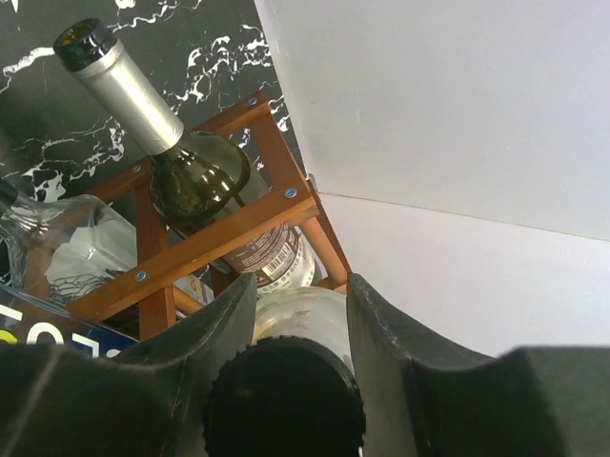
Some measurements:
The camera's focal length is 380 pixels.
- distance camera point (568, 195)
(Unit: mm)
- 490 mm
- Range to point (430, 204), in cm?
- 61.2 cm
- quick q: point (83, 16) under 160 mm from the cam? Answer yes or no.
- No
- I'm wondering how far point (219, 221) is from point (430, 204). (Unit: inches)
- 18.3 in
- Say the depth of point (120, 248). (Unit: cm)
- 27.0 cm
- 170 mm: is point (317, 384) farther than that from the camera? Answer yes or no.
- No
